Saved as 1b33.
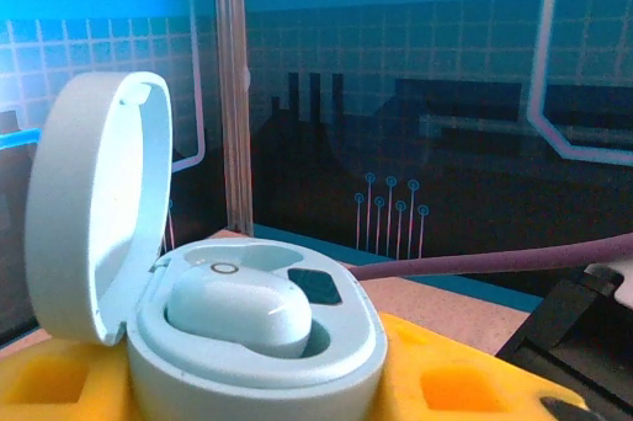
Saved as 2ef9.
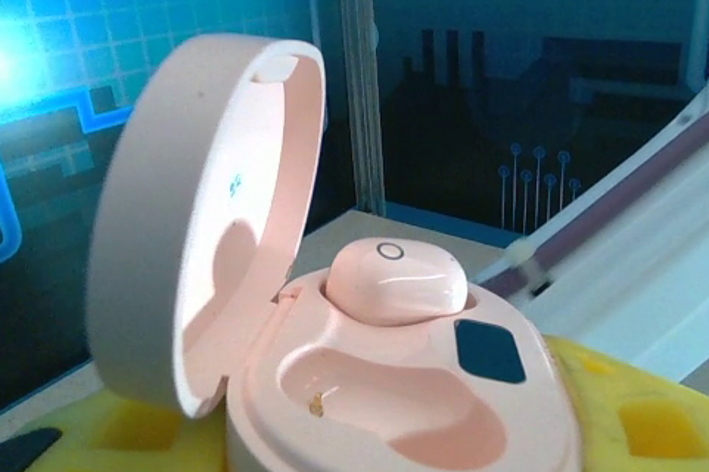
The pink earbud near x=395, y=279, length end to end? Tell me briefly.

Along its longest axis, the pink earbud near x=395, y=279 measures 2.1cm.

